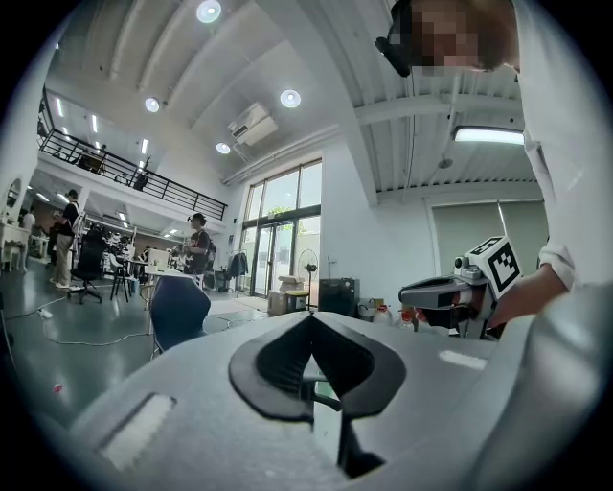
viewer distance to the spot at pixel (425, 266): 2.2 m
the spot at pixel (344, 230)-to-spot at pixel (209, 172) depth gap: 1.8 m
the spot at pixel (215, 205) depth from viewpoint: 5.3 m
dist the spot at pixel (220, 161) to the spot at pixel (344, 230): 6.0 m
